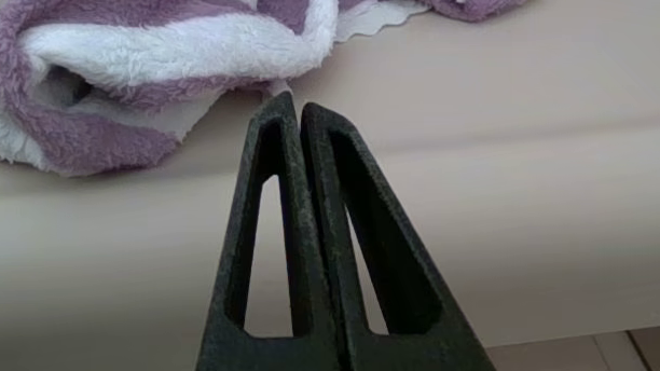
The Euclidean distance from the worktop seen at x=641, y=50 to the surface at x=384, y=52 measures 96 millimetres.
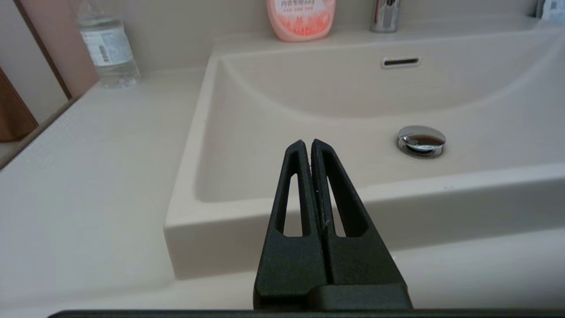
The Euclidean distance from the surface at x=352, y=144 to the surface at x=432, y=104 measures 176 millimetres.
